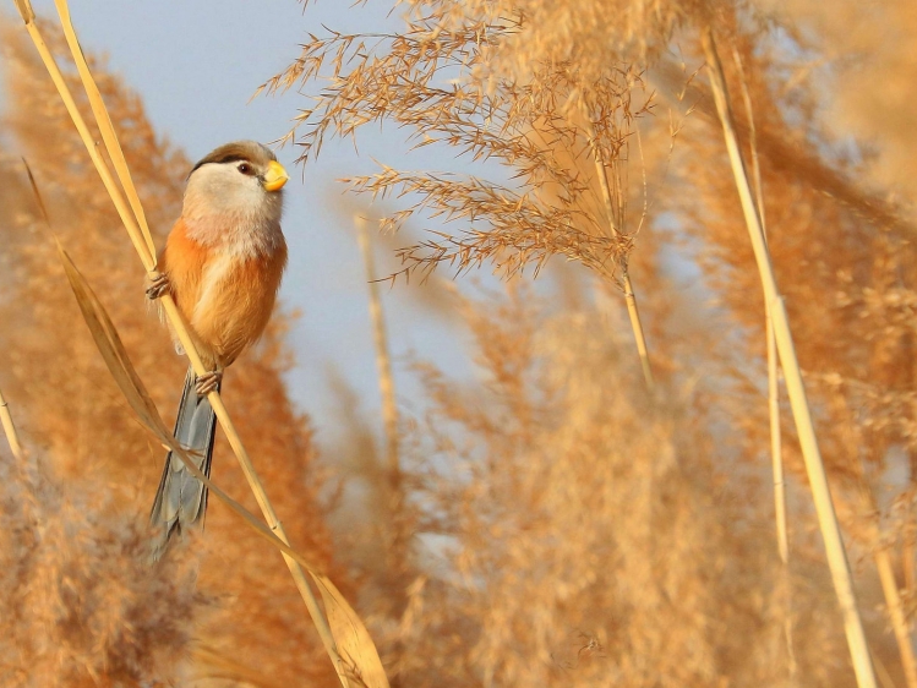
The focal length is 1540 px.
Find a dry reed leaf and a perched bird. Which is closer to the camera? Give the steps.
Dry reed leaf: at (152, 420), depth ≈ 54.4 cm
Perched bird: at (216, 299), depth ≈ 71.1 cm
Depths: 54.4 < 71.1
Closer: dry reed leaf
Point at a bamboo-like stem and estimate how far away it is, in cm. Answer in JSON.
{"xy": [771, 389], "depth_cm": 58.7}
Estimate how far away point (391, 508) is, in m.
0.826
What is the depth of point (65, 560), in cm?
62.9
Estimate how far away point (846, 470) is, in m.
0.791
